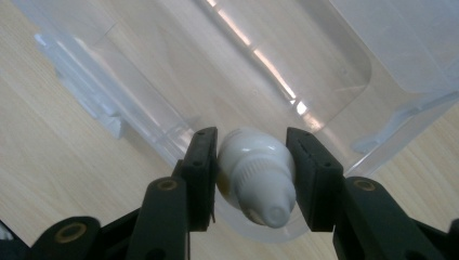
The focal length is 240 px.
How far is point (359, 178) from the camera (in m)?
0.07
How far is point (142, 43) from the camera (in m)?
0.23
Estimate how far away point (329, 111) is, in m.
0.24
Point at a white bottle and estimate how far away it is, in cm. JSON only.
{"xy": [256, 159], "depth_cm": 8.1}
